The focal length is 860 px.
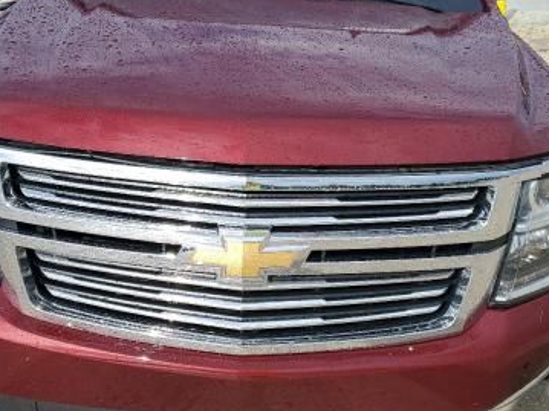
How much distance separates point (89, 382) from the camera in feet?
6.63

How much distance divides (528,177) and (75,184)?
105cm

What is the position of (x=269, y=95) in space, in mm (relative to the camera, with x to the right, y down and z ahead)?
(-11, -259, 2008)

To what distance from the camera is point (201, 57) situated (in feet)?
7.30

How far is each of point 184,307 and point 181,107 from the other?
462mm

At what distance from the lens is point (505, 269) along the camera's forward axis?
2.08m

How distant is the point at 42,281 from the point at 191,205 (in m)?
0.44

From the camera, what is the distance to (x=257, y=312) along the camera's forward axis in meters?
1.98

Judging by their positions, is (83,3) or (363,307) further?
(83,3)

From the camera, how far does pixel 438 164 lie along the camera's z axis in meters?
1.96

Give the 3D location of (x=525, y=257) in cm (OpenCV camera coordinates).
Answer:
(61, 13, 210)

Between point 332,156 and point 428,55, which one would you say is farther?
point 428,55

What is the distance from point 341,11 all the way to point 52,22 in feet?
3.06

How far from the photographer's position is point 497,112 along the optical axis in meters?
2.08

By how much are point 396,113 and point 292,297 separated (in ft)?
1.61

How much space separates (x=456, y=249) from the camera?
2.04 meters

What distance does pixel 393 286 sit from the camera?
205 cm

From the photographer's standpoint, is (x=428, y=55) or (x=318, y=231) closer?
(x=318, y=231)

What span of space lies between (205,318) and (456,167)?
673 mm

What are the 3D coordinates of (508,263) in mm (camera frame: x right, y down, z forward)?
(562, 139, 2074)

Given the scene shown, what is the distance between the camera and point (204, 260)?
1919mm
